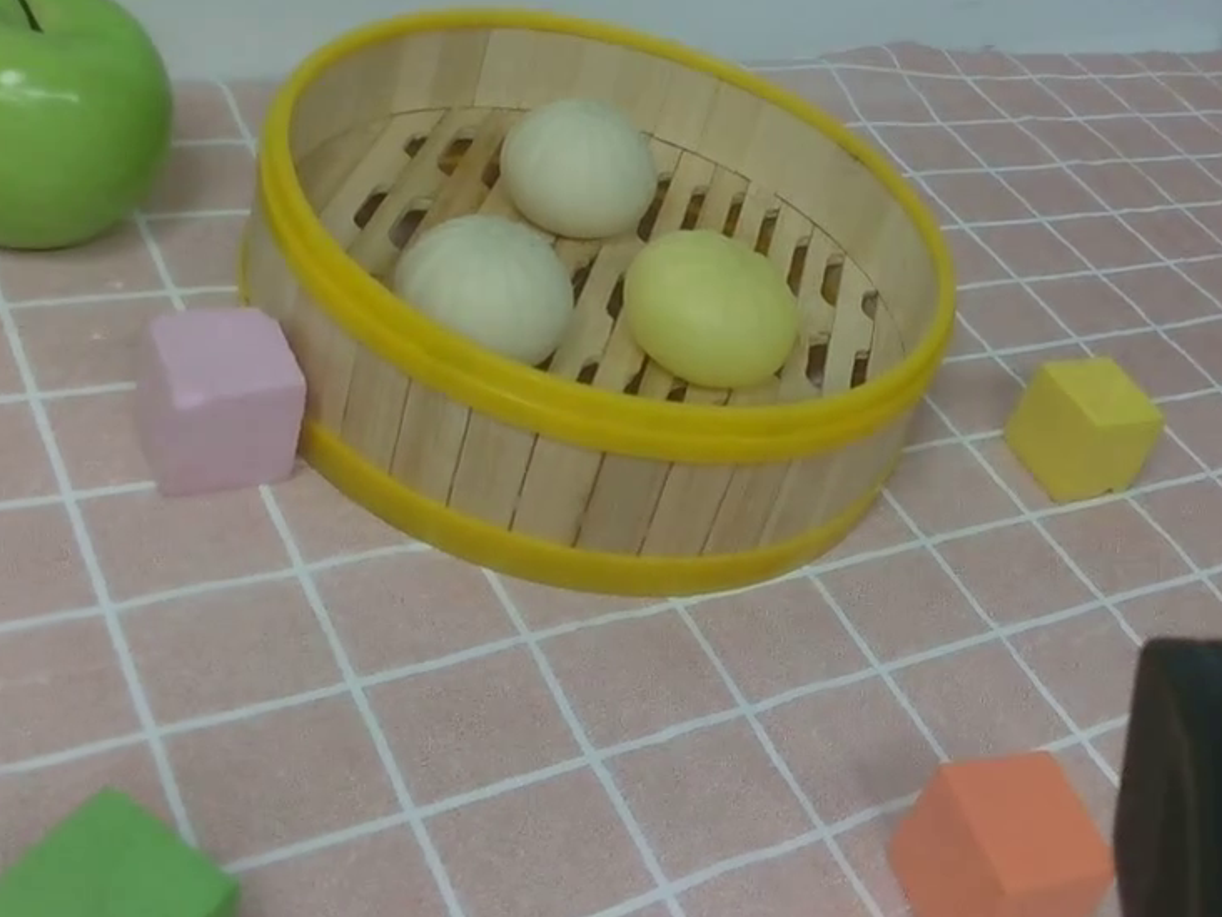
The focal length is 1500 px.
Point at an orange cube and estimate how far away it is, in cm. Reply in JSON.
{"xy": [999, 847], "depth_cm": 35.0}
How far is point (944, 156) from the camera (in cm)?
71.1
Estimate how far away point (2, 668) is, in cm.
34.9
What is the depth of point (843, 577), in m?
0.461
